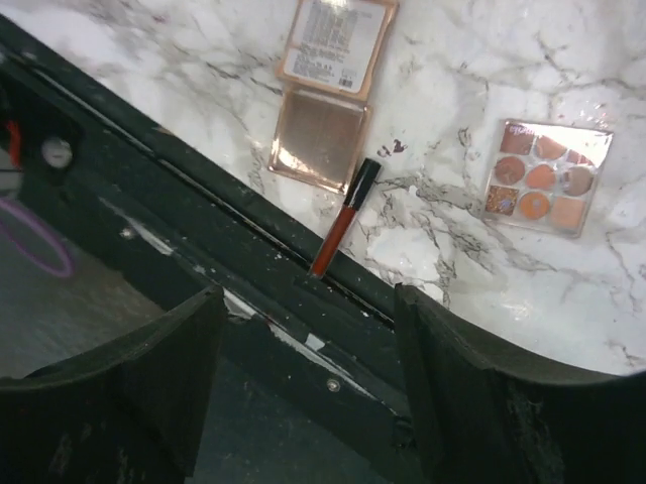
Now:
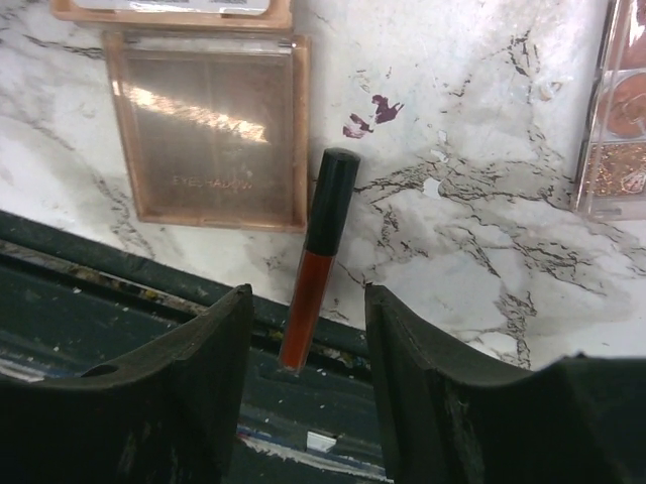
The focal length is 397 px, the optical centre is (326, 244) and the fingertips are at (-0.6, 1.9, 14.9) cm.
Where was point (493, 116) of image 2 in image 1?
[447, 162]
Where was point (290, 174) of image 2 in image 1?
[347, 165]
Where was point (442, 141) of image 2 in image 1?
[422, 168]
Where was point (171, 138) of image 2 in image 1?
[298, 135]
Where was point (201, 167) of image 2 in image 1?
[306, 152]
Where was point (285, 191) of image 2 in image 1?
[342, 172]
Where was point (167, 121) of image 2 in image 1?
[299, 128]
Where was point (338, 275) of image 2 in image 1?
[355, 227]
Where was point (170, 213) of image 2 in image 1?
[282, 170]
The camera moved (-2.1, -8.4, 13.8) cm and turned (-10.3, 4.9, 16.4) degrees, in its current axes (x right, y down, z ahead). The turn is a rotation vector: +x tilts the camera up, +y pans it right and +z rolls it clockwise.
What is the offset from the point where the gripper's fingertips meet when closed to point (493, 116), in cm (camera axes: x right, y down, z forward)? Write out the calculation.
Same point in image 1: (447, 162)
Lens distortion: small
With the camera's turn undone = (447, 162) rotated by (10.3, -4.9, -16.4) degrees = (378, 59)
Disparity in x = 378 - 493 = -115 px
Pixels from centre = 378 - 326 = 52 px
Depth = (focal length * move right - pixels from centre * move ahead) / disparity = (397 * (-2.1) - 52 * 13.8) / (-115) = (-833.7 - 717.6) / (-115) = -1551.3 / (-115) = 13.5 cm
Right of the camera = (x - centre x) * depth / focal length = (493 - 326) * 13.5 / 397 = 5.7 cm
Down from the camera = (y - centre y) * depth / focal length = (116 - 244) * 13.5 / 397 = -4.4 cm
From the fingertips = (right, down, depth) - fingertips = (5.7, -4.4, 13.5) - (-0.6, 1.9, 14.9) = (6.3, -6.3, -1.4) cm
Between the fingers? no
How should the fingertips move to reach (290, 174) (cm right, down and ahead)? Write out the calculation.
Same point in image 1: (347, 165)
Lens distortion: small
With the camera's turn undone = (347, 165) rotated by (10.3, -4.9, -16.4) degrees = (279, 90)
Disparity in y = 90 - 174 = -84 px
Pixels from centre = 90 - 244 = -154 px
Depth = (focal length * move down - pixels from centre * move ahead) / disparity = (397 * (-8.4) - (-154) * 13.8) / (-84) = (-3334.8 - (-2125.2)) / (-84) = -1209.6 / (-84) = 14.4 cm
Right of the camera = (x - centre x) * depth / focal length = (290 - 326) * 14.4 / 397 = -1.3 cm
Down from the camera = (y - centre y) * depth / focal length = (174 - 244) * 14.4 / 397 = -2.5 cm
From the fingertips = (right, down, depth) - fingertips = (-1.3, -2.5, 14.4) - (-0.6, 1.9, 14.9) = (-0.7, -4.4, -0.5) cm
Between the fingers? no
